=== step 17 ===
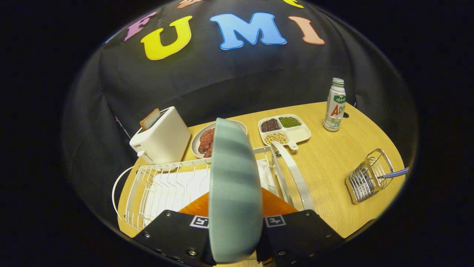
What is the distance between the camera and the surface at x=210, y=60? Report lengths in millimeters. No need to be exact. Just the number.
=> 446
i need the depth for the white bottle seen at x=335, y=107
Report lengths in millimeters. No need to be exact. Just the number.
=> 261
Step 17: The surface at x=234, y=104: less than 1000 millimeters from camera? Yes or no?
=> Yes.
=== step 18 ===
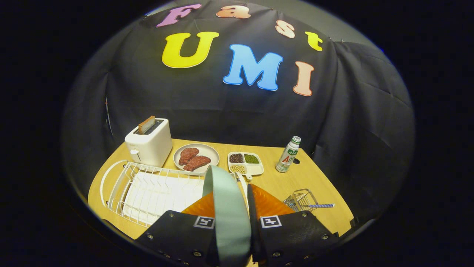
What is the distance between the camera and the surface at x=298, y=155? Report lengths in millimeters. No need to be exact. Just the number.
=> 683
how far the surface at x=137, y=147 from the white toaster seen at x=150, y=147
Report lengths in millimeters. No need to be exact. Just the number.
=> 51
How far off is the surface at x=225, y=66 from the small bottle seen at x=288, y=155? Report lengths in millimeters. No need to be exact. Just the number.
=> 616
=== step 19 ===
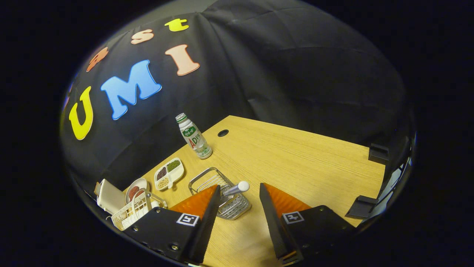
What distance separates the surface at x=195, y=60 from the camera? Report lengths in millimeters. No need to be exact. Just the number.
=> 633
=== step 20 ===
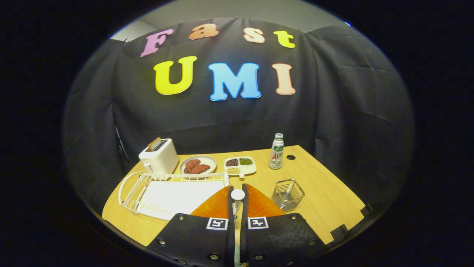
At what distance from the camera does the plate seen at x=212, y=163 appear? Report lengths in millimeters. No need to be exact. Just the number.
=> 618
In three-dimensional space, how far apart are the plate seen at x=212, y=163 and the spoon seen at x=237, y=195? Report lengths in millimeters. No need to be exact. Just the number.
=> 534
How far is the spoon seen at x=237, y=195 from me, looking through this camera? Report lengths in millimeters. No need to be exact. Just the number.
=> 111
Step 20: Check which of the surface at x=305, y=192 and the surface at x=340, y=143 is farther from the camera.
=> surface at x=340, y=143
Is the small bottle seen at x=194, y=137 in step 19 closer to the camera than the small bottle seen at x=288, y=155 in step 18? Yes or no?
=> Yes.
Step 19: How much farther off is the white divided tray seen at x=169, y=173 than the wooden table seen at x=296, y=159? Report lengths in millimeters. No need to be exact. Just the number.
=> 97
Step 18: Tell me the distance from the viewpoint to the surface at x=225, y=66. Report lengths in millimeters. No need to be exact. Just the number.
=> 565
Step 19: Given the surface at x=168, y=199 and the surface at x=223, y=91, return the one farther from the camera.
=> surface at x=223, y=91
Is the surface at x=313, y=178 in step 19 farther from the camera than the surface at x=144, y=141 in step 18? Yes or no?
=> No.
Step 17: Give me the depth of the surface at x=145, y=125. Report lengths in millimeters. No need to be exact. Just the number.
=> 285
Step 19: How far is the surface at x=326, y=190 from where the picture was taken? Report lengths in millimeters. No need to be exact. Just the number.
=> 178
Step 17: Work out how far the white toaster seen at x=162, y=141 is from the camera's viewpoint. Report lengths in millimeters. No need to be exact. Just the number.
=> 293
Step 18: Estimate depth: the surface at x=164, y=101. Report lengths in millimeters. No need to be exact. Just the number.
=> 560
